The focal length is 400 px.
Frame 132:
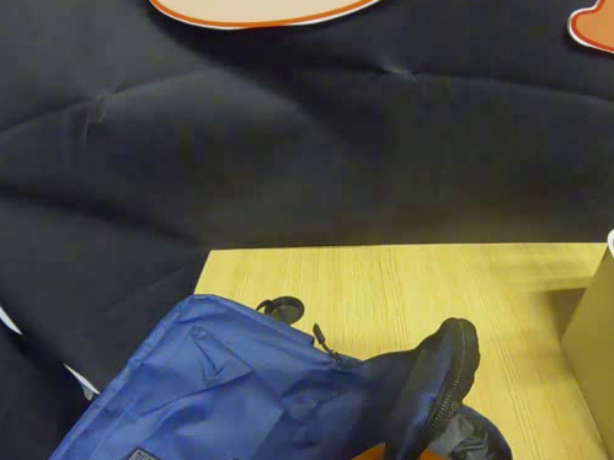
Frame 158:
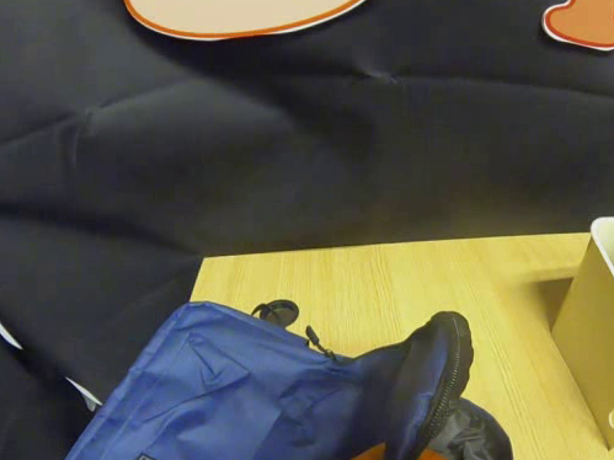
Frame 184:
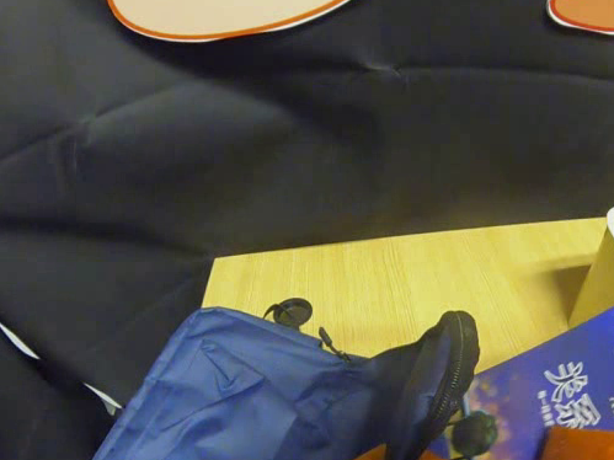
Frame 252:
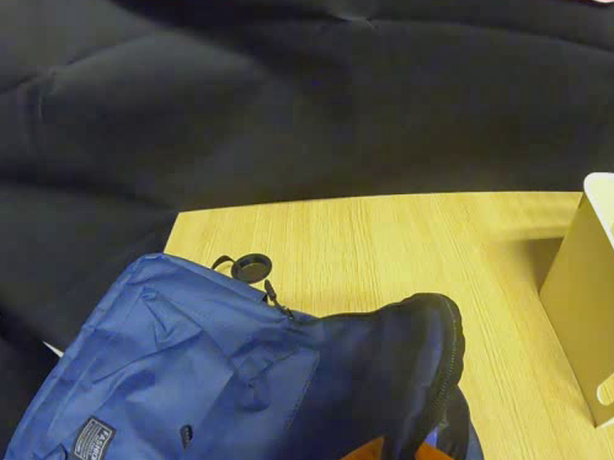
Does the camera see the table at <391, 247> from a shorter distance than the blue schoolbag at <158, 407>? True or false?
False

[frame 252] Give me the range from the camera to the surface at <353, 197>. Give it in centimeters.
61.5 cm

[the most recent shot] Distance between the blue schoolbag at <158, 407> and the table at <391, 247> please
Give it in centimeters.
37.6 cm

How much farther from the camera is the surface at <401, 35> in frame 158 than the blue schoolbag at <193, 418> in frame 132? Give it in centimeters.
5.8 cm

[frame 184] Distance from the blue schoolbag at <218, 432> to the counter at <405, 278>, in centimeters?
36.2 cm

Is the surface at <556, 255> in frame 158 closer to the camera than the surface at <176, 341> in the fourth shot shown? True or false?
False

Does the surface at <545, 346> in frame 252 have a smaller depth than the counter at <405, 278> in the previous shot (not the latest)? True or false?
True

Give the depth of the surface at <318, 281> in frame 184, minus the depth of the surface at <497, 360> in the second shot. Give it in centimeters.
16.6 cm

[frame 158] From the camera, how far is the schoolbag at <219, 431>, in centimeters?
30.2 cm

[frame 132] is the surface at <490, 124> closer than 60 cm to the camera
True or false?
True

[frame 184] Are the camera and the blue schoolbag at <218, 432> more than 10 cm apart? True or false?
True

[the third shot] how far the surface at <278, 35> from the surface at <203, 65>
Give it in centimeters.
8.6 cm

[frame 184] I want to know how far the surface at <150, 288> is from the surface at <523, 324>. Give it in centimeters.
57.6 cm

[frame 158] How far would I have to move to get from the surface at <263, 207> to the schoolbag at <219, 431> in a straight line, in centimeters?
35.2 cm

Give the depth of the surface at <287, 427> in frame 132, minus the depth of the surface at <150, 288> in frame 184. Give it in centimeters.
-31.8 cm

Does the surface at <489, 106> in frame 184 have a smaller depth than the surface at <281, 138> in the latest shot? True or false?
True

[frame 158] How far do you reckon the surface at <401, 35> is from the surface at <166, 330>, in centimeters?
42.4 cm

